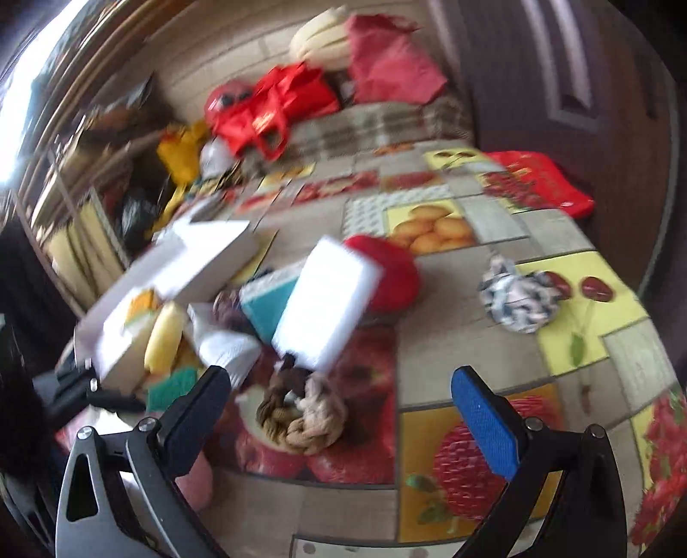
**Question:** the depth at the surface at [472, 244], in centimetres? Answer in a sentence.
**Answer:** It's about 24.4cm away.

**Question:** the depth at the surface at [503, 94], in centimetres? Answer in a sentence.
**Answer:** It's about 49.2cm away.

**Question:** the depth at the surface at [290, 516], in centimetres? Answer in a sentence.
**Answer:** It's about 10.8cm away.

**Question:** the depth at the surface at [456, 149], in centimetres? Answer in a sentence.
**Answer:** It's about 49.0cm away.

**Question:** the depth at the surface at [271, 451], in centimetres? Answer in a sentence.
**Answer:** It's about 14.4cm away.

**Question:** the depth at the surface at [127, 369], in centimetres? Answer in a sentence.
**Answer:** It's about 20.2cm away.

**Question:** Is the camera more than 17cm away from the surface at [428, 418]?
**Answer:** nope

